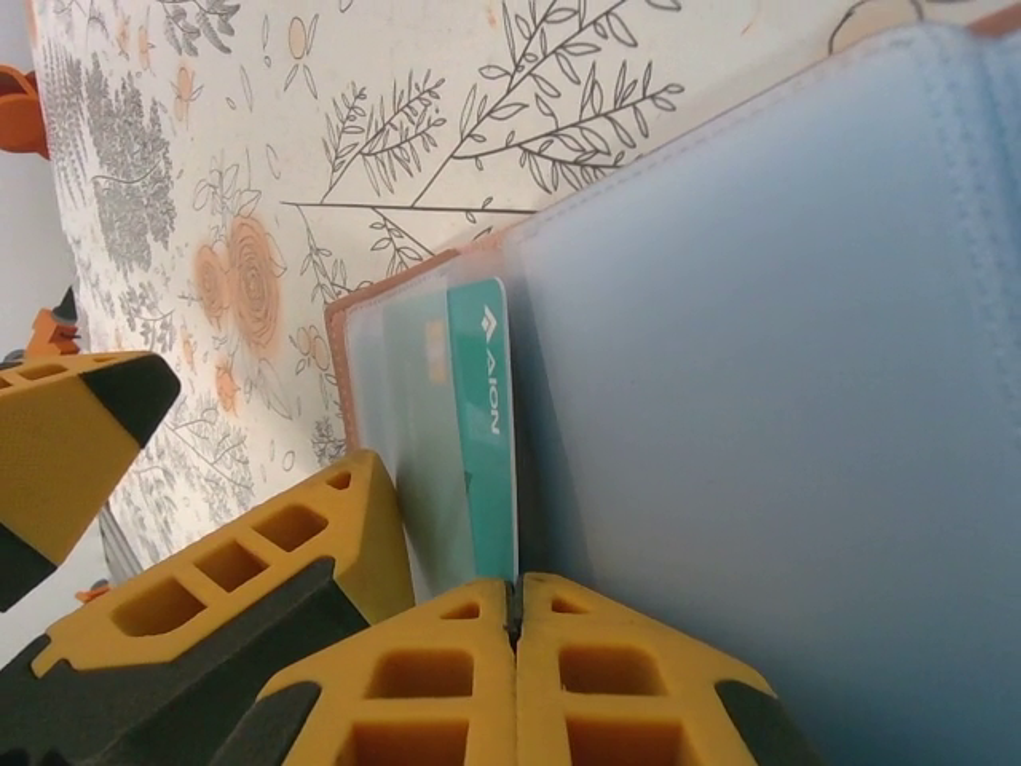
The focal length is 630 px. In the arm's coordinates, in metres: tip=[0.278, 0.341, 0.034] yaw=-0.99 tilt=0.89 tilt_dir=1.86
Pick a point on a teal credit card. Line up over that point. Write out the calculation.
Teal credit card: pixel (484, 415)
Going straight down, the gripper lands at: (580, 578)
Error right in the picture: about -0.013 m
Error up in the picture: about 0.026 m
Picture right, in the arm's axes = (cos(yaw), sin(yaw)) = (cos(-0.99), sin(-0.99)) = (0.549, -0.836)
Picture up, in the arm's axes = (-sin(yaw), cos(yaw)) = (0.836, 0.549)
Move = error right * picture right + error up * picture up = -0.013 * (0.549, -0.836) + 0.026 * (0.836, 0.549) = (0.015, 0.025) m
New position = tip + move = (0.278, 0.341) + (0.015, 0.025) = (0.293, 0.366) m
Distance to move = sqrt(0.015^2 + 0.025^2) = 0.029 m
Lined up already (within 0.02 m)? 0.029 >= 0.02, so no
